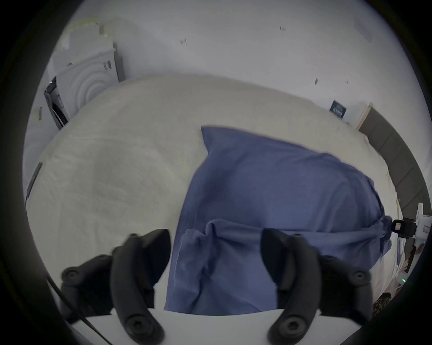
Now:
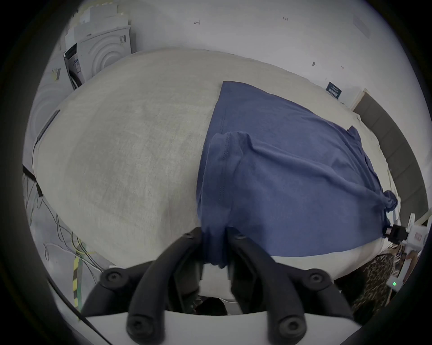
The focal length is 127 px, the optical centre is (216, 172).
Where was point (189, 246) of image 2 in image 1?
on the gripper
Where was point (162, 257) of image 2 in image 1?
on the gripper
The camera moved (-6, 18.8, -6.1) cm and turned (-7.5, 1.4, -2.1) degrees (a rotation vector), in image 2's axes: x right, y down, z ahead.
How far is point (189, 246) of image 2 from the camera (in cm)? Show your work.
In image 1: it moves with the camera, so can't triangulate
Depth: about 7.6 cm
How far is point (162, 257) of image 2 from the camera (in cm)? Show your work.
In image 1: it moves with the camera, so can't triangulate
Depth: about 6.1 cm
